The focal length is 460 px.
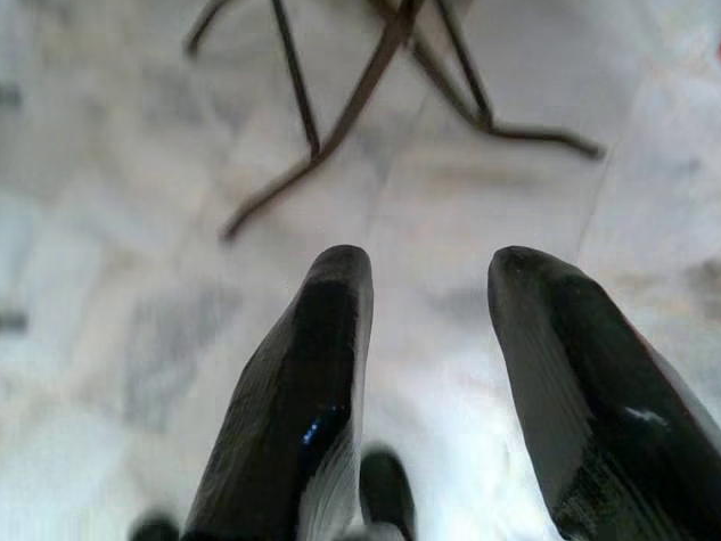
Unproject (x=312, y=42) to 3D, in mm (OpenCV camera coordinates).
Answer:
(-95, -452, 886)

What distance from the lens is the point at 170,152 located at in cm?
86.7

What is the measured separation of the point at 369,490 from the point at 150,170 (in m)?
0.688

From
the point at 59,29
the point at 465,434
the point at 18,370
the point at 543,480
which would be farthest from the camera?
the point at 59,29

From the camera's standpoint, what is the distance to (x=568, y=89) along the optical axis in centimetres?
85.4

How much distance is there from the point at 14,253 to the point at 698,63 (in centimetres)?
135.0

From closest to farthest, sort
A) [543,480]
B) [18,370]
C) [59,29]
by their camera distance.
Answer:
[543,480] < [18,370] < [59,29]

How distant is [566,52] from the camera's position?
86.8 centimetres

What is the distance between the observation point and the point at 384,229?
2.612 feet

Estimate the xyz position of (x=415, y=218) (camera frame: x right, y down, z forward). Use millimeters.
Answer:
(96, -94, 803)

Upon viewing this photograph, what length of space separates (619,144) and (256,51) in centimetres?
72.0

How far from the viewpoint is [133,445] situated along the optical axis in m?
0.707

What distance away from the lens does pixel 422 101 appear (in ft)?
2.823

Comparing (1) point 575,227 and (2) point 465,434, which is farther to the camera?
(1) point 575,227

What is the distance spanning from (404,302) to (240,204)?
0.351 metres

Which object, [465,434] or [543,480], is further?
[465,434]

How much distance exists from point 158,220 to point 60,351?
11.10 inches

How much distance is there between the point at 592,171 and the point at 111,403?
3.024 feet

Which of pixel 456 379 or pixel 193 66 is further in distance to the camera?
pixel 193 66

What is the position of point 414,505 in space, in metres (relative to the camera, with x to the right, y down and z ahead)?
(0.075, 0.329, 0.639)

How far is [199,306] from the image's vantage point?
0.779 meters

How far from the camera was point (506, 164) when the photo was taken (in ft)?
2.727

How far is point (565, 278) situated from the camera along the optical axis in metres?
0.074
